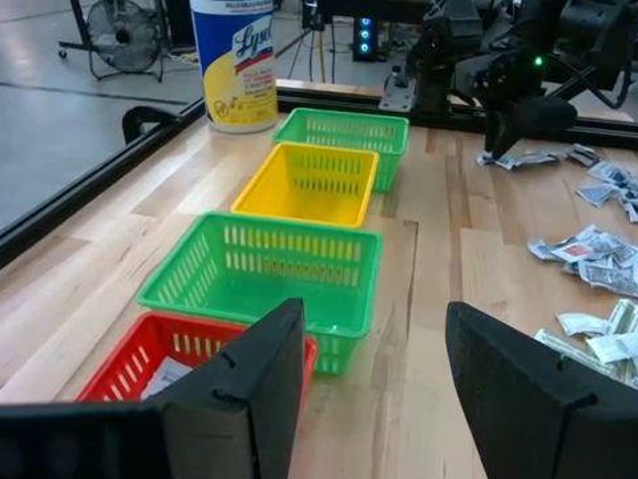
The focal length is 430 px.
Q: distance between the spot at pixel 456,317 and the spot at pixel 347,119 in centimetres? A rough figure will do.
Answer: The distance is about 51 centimetres.
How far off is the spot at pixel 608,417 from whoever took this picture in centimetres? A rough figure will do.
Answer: Close to 5 centimetres.
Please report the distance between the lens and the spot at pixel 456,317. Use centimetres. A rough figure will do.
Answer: The depth is 10 centimetres.
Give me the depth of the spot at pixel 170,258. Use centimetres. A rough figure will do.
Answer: Roughly 32 centimetres from the viewpoint.
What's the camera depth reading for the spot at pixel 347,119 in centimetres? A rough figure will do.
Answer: Approximately 57 centimetres.
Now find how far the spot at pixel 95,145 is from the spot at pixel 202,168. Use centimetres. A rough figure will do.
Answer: Estimated: 251 centimetres.
